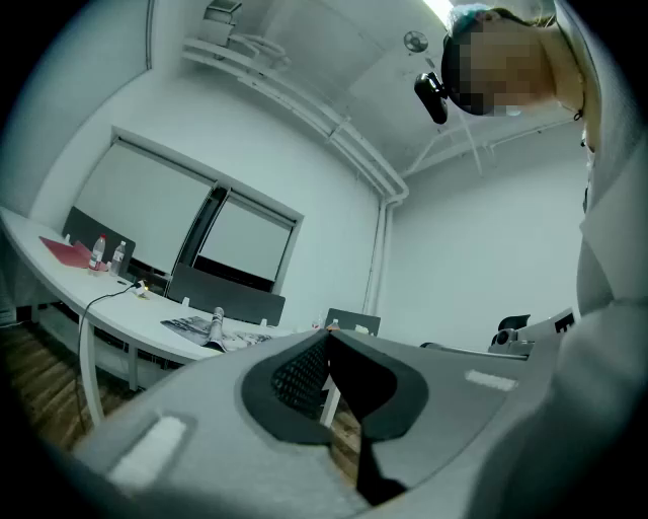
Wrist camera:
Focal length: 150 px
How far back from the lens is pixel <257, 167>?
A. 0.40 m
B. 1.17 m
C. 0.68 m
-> B.
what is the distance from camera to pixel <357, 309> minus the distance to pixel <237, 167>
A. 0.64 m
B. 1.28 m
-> A.
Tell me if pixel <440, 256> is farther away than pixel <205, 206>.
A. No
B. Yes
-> B.
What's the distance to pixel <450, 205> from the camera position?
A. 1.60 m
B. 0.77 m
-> A.
